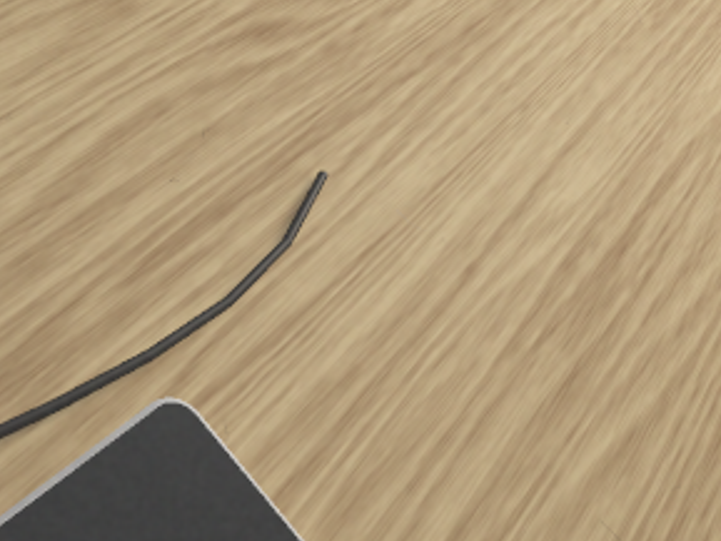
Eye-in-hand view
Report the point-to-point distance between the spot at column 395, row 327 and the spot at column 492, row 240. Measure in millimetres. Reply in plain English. About 69 mm.
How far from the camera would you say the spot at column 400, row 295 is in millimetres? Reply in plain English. It's roughly 320 mm from the lens.
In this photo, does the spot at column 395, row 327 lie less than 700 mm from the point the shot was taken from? yes
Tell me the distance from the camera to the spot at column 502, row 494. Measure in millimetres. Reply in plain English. Around 300 mm.
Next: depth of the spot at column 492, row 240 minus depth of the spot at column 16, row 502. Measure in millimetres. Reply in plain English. 148 mm.
